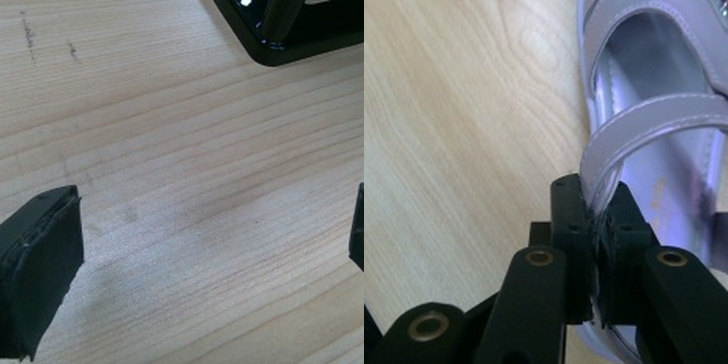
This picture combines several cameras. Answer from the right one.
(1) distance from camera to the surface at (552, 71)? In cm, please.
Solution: 16.0
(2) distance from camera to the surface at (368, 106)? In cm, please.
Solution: 17.0
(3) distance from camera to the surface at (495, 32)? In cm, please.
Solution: 16.6
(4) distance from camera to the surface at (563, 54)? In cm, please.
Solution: 16.0
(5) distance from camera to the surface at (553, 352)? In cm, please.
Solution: 4.9
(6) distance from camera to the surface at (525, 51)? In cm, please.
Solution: 16.3
